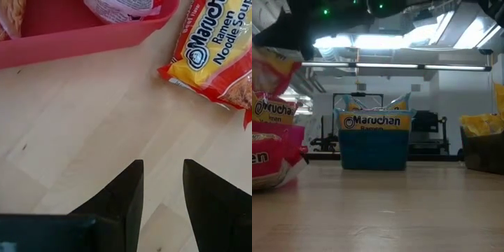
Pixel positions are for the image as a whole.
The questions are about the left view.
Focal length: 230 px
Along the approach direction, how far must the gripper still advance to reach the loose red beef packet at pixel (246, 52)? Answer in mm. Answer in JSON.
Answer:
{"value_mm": 108}
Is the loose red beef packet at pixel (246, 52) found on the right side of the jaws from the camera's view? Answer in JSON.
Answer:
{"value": true}
